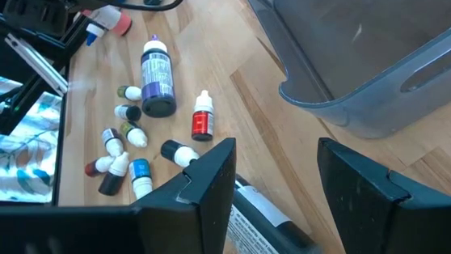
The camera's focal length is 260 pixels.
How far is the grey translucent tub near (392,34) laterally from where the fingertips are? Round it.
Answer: About 3 in right, I think.
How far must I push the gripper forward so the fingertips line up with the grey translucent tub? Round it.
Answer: Something like 3 in.
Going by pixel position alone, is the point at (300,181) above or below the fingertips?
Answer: The point at (300,181) appears below the fingertips in the picture.
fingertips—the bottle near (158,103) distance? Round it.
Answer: roughly 8 in
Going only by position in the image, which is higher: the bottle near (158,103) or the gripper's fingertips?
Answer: In the image, the bottle near (158,103) appears higher than the gripper's fingertips.
